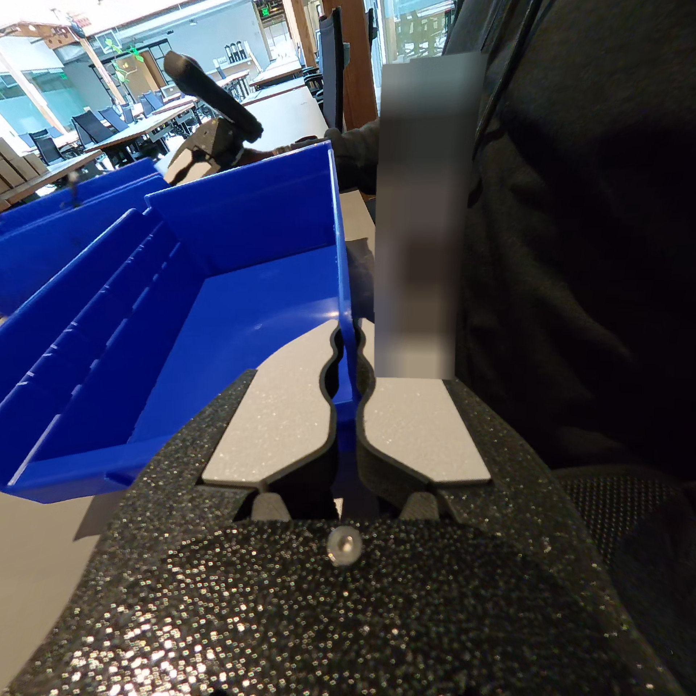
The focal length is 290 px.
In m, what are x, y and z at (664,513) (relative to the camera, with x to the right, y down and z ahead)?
(0.149, 0.078, 0.138)

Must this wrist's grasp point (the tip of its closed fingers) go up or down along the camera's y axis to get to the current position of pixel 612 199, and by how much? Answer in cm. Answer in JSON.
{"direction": "up", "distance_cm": 6.8}

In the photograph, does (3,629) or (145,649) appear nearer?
(145,649)

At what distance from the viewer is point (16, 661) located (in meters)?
0.148

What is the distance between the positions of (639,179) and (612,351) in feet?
0.288

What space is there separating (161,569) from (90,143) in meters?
5.755

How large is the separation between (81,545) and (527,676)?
0.821ft

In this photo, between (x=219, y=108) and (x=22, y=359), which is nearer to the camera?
(x=22, y=359)

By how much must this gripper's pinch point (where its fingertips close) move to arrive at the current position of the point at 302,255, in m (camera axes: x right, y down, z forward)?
(-0.055, -0.104, 0.213)

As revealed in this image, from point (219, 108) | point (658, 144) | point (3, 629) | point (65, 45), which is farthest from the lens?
point (65, 45)

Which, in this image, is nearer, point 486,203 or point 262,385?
point 262,385

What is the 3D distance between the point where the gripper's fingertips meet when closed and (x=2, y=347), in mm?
202

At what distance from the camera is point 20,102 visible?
463.9cm

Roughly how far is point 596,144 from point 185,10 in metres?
7.700

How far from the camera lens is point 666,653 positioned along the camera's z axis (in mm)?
107

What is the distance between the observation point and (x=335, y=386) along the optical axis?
4.12 inches

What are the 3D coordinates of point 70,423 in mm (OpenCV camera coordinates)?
(-180, 49, 189)

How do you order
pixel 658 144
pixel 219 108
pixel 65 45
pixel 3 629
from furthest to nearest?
pixel 65 45 > pixel 219 108 > pixel 3 629 > pixel 658 144

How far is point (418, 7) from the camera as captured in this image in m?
3.926

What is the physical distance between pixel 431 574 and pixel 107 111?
6694 millimetres

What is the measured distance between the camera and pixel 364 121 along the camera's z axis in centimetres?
162.0

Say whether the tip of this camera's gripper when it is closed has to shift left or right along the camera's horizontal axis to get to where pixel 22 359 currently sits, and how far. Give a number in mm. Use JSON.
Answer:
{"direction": "left", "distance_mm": 197}

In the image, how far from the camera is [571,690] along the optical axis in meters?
0.037

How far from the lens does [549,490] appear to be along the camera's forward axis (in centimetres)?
6.3

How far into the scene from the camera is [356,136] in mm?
462

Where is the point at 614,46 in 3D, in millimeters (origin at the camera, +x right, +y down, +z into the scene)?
(129, -145, 141)

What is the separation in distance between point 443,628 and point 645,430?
20.3 centimetres
